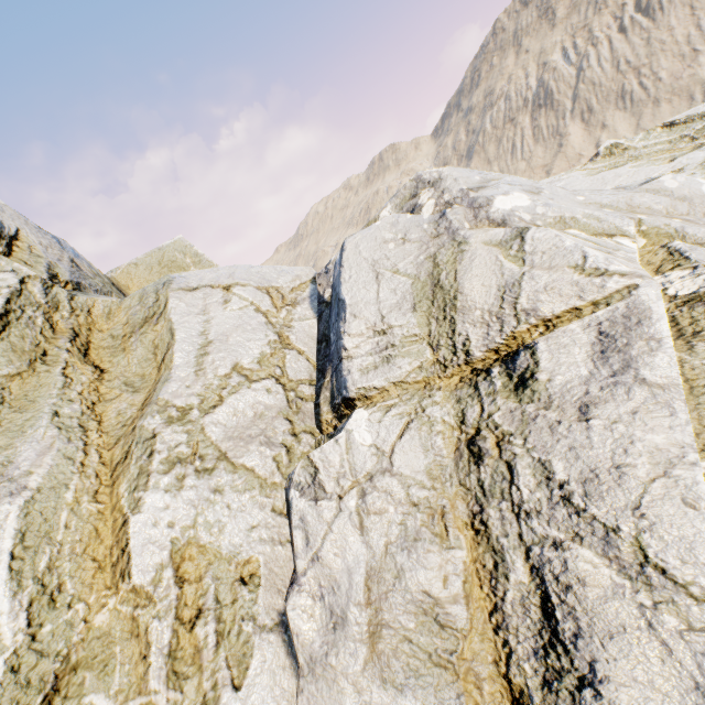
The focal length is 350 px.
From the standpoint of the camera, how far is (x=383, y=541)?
3996 mm

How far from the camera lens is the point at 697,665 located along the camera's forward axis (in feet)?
7.85

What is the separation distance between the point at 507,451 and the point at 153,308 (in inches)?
266

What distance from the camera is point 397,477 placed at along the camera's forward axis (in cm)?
425

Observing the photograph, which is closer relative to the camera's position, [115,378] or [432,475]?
[432,475]

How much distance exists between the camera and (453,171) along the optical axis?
6.27 m

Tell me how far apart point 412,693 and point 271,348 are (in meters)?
5.24

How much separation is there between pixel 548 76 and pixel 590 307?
71679 millimetres

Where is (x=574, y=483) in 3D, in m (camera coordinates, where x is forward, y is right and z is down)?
(3.23, 2.04, 1.20)

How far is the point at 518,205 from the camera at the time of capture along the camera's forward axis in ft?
17.3

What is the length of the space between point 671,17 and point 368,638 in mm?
69651

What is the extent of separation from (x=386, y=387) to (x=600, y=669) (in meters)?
3.26

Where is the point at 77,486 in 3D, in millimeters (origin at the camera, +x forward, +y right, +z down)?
(4590, -3579, 1743)

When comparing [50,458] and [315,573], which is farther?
[50,458]

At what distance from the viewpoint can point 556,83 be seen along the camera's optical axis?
52812mm

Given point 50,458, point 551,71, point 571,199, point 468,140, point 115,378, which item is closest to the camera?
point 50,458

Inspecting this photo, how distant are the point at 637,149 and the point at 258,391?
20751 mm

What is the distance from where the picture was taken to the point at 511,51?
2719 inches

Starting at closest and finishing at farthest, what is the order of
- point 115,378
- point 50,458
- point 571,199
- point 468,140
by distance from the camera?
point 50,458, point 571,199, point 115,378, point 468,140

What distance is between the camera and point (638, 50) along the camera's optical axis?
4444 centimetres

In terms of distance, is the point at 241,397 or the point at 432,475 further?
the point at 241,397

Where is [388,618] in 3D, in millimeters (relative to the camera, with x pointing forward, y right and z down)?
(3734, 379, 2818)

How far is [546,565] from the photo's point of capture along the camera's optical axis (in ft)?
10.4
